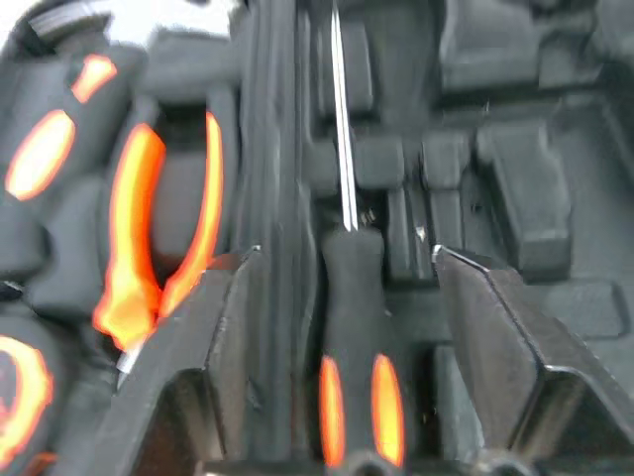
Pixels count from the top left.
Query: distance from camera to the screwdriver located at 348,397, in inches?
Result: 4.3 inches
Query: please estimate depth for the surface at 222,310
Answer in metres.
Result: 0.070 metres
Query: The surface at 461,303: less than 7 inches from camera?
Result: yes
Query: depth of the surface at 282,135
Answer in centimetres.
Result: 14.4 centimetres
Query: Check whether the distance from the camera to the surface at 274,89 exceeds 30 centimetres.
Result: no
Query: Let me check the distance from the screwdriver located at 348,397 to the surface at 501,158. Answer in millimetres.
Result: 90 millimetres
